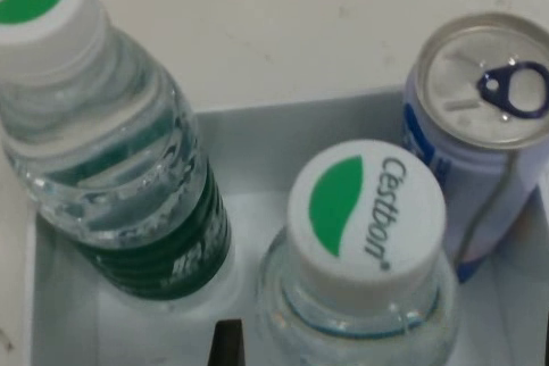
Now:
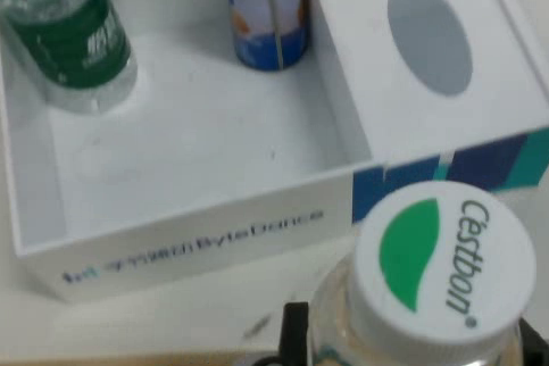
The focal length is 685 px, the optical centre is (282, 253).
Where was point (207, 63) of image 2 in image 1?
hidden
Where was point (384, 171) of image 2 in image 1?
out of view
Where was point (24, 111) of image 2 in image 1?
[61, 342]
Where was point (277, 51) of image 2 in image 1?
hidden
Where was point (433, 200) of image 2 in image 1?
moved
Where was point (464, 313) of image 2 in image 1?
moved
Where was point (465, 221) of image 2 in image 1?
moved
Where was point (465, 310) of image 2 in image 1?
moved
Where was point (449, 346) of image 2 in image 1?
moved
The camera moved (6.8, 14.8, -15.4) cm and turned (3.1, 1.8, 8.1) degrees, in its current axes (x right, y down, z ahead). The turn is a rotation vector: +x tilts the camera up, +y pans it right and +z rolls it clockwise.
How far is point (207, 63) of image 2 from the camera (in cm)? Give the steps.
Same point in image 1: hidden, so can't triangulate
Estimated depth ≈ 48.1 cm
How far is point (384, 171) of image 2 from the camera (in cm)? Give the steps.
Same point in image 1: out of view, so can't triangulate
Estimated depth ≈ 36.4 cm
